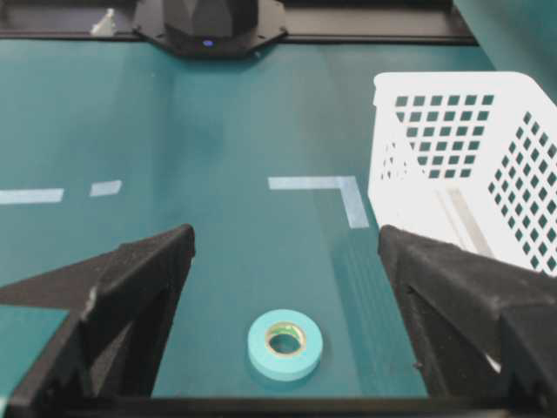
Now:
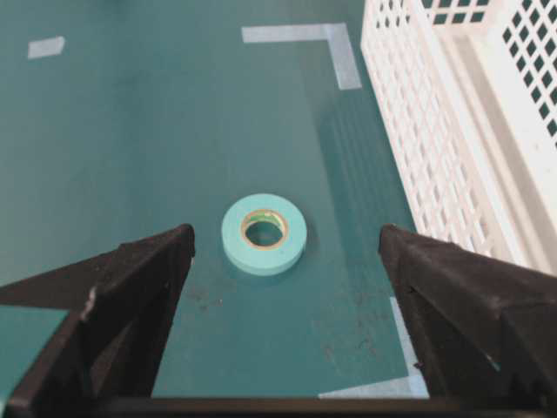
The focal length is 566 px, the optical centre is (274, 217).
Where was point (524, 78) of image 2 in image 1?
[508, 222]
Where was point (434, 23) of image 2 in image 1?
[429, 177]
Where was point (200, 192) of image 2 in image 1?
[229, 308]
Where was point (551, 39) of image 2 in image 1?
[527, 189]
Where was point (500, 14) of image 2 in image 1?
[484, 171]
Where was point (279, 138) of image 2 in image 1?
[299, 265]
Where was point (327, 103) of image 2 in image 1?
[340, 238]
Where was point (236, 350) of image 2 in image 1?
out of view
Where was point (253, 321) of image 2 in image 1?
out of view
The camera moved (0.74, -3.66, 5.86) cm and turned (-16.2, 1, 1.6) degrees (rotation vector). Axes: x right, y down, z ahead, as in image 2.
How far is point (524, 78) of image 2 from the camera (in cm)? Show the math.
In image 1: (508, 222)
Lens distortion: small
Corrected for the turn = (508, 222) rotated by (16.2, -1, -1.6) degrees = (503, 52)
Disparity in y = 52 - 78 = -26 px
Pixels from centre = 52 - 217 = -165 px
Depth = (focal length * move down - pixels from centre * move ahead) / disparity = (566 * (-3.66) - (-165) * 5.86) / (-26) = (-2071.56 - (-966.9)) / (-26) = -1104.66 / (-26) = 42.5 cm
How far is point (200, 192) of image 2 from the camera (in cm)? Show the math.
In image 1: (229, 308)
Lens distortion: small
Corrected for the turn = (229, 308) rotated by (16.2, -1, -1.6) degrees = (220, 148)
Disparity in y = 148 - 192 = -44 px
Pixels from centre = 148 - 217 = -69 px
Depth = (focal length * move down - pixels from centre * move ahead) / disparity = (566 * (-3.66) - (-69) * 5.86) / (-44) = (-2071.56 - (-404.34)) / (-44) = -1667.22 / (-44) = 37.9 cm
